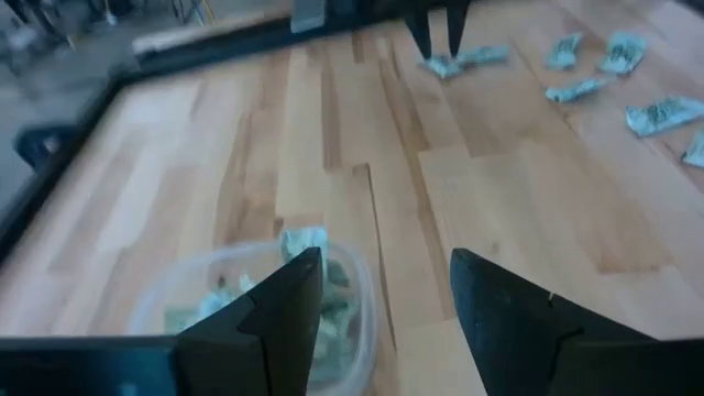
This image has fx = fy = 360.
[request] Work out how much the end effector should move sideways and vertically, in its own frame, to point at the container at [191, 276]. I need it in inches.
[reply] Move 5.5 in left and 3.8 in down.
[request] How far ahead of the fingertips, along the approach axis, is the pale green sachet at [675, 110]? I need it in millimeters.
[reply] I'd say 196 mm.
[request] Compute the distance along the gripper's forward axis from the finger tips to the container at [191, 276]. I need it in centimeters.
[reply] Around 14.9 cm forward.
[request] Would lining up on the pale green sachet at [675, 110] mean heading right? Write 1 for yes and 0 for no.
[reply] 1
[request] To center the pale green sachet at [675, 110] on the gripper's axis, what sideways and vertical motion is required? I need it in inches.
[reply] You'd move 9.7 in right and 1.1 in up.
